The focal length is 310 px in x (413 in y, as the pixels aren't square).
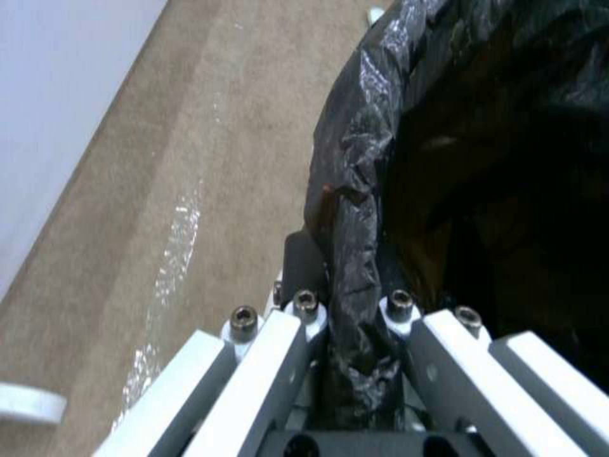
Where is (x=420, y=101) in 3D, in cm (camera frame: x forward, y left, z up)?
(14.8, -5.6, 4.5)

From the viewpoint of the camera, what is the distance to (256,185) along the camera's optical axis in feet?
2.195

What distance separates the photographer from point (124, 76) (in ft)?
2.377

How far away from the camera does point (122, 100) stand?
72.0 cm

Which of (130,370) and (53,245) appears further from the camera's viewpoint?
(53,245)

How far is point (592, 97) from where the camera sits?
0.145m

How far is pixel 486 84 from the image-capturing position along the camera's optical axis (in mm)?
158

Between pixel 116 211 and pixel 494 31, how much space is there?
63.8 cm

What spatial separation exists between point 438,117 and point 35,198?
630 mm

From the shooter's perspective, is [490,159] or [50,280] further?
[50,280]

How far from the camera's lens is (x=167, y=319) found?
1.698ft

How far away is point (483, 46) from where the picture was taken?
5.68 inches

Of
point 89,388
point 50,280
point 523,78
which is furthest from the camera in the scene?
point 50,280

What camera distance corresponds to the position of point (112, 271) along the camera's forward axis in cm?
54.0

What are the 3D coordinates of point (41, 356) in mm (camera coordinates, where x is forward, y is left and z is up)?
(467, 401, -147)

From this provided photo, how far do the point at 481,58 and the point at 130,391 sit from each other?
531 millimetres

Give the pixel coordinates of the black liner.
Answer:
(355, 209)

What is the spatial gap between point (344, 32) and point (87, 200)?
31.37 inches
